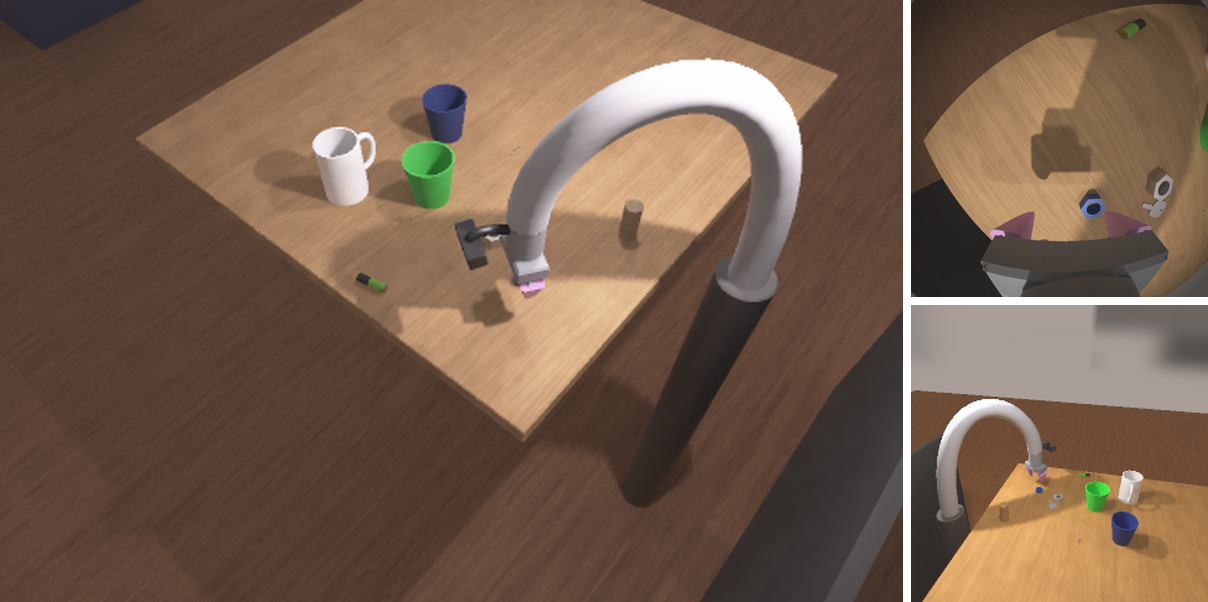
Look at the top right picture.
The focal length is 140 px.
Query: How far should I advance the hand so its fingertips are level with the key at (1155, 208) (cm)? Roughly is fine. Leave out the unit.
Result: 4
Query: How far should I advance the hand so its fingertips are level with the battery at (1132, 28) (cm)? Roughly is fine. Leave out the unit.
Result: 3
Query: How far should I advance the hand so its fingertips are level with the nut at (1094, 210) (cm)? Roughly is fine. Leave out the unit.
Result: 3
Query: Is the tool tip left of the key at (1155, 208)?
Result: yes
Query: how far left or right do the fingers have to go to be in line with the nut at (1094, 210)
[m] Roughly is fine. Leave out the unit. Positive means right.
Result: 0.03
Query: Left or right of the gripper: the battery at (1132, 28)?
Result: right
